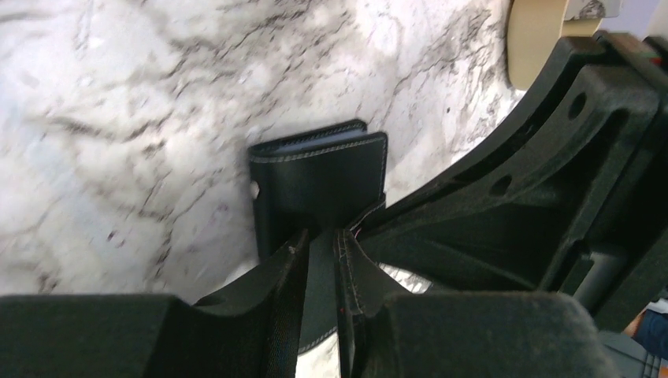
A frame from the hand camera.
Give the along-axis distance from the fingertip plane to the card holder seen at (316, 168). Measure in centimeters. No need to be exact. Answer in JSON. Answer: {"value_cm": 2}
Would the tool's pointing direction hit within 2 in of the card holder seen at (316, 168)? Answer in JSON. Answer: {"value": true}
